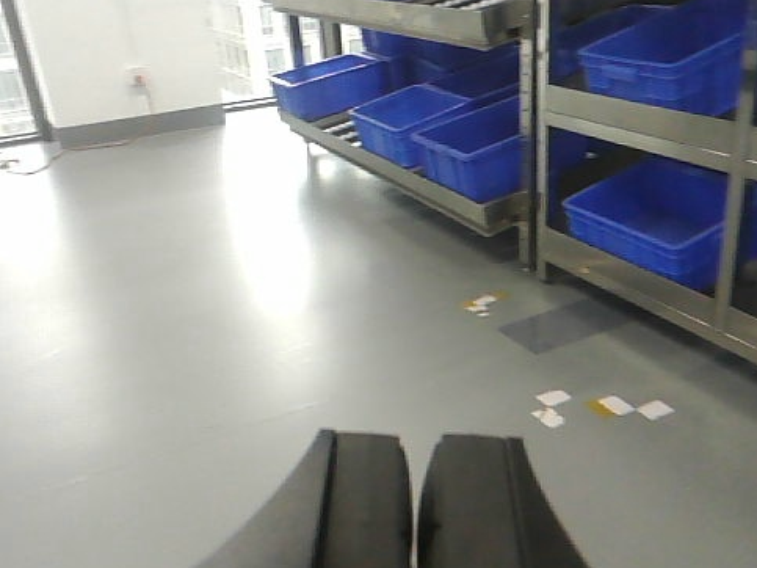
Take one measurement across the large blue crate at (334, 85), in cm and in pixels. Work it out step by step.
Real size ≈ 51.3 cm
Edge pixels: (278, 102), (389, 69)
Apparent size = √((389 − 278)² + (102 − 69)²) = 116 px
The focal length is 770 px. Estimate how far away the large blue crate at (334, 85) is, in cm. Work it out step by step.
Distance = focal length × real size ÷ apparent size = 770 × 51.3 ÷ 116 = 340.5 cm
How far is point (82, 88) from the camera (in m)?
4.031
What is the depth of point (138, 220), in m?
3.022
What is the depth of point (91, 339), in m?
2.139
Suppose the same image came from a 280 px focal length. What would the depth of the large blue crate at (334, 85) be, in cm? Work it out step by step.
Distance = focal length × real size ÷ apparent size = 280 × 51.3 ÷ 116 = 123.8 cm
